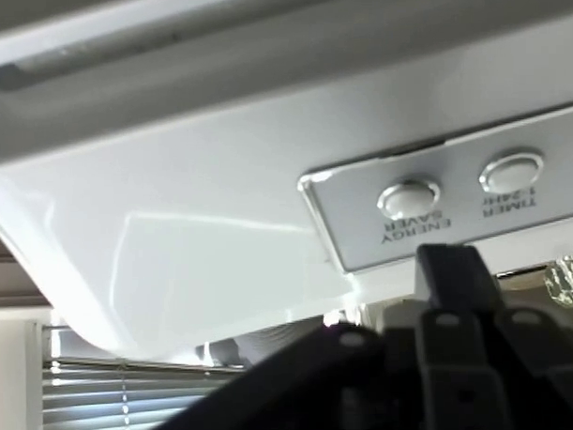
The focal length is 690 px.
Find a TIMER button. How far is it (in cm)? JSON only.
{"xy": [510, 173], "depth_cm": 16.6}
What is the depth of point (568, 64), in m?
0.142
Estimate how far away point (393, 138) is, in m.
0.153
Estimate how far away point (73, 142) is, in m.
0.142
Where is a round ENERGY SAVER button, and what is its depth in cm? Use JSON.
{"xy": [409, 200], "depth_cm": 17.0}
